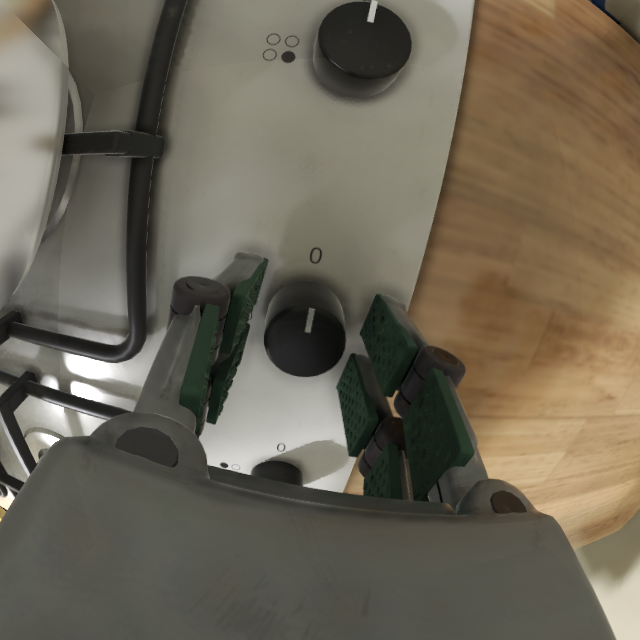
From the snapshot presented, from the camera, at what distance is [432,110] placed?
12.0 cm

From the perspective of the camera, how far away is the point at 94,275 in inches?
5.69

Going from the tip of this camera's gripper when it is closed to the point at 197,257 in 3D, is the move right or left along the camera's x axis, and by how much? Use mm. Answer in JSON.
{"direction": "left", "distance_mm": 50}

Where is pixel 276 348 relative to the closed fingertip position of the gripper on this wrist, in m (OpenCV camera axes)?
(-0.012, 0.001, 0.005)

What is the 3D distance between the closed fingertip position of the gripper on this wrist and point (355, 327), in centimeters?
4.2

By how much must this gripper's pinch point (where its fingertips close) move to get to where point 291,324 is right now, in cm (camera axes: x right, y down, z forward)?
(-0.5, -0.9, 0.1)

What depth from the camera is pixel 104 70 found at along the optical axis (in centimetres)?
10.2

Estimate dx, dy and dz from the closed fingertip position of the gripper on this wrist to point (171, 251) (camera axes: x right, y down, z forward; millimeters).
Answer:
(-63, -43, 14)

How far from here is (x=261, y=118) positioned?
0.120 m

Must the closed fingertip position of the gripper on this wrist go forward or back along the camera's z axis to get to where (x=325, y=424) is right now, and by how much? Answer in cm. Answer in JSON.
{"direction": "forward", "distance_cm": 6.0}

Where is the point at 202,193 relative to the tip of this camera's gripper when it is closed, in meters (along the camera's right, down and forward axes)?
(-0.045, -0.066, 0.004)

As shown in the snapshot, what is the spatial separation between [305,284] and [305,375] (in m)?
0.040

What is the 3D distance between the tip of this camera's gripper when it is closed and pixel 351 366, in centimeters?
2.7

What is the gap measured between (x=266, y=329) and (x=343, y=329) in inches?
1.21

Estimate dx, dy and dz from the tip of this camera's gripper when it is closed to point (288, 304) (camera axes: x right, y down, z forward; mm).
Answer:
(-6, -17, 2)

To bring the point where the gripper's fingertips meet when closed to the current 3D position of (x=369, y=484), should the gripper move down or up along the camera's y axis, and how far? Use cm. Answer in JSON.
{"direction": "down", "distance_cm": 4.3}

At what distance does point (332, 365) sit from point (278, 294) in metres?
0.039

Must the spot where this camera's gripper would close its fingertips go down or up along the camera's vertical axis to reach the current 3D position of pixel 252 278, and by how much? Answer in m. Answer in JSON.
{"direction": "up", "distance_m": 0.024}

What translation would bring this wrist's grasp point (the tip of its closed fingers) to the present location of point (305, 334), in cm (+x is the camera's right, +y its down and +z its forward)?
(0.0, -0.5, 0.3)

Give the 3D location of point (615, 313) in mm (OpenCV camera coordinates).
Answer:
(213, -5, 173)
